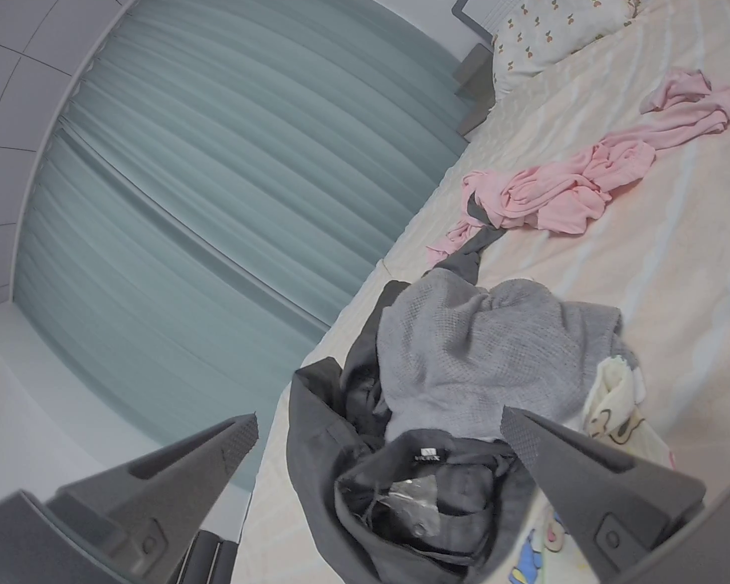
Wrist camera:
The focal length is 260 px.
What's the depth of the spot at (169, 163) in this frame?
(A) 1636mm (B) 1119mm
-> (B) 1119mm
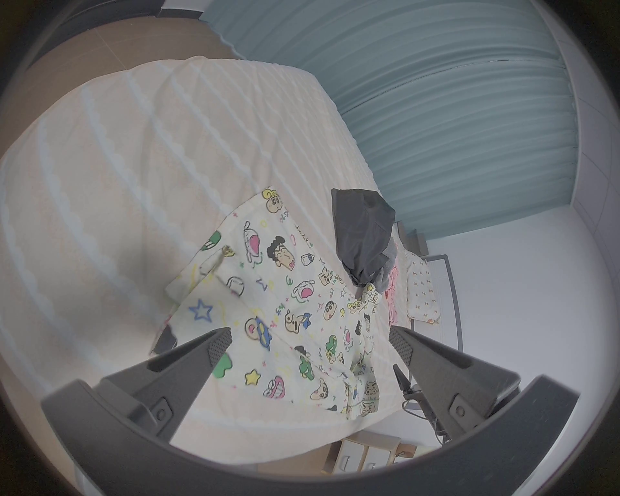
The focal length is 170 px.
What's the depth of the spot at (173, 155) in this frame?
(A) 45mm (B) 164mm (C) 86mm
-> (B) 164mm
